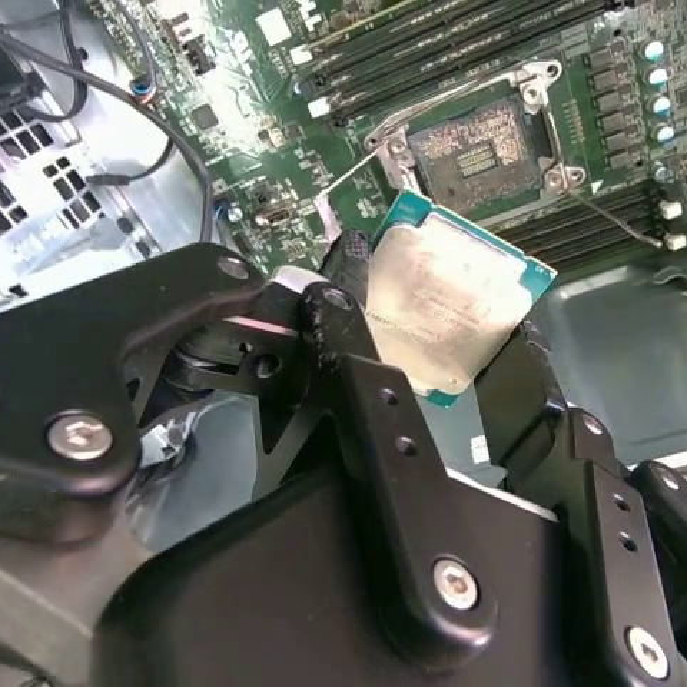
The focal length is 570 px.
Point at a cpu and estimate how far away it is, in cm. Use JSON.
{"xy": [447, 309], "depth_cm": 14.4}
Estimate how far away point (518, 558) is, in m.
0.080
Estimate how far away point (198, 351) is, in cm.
10.0
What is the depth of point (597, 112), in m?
0.281
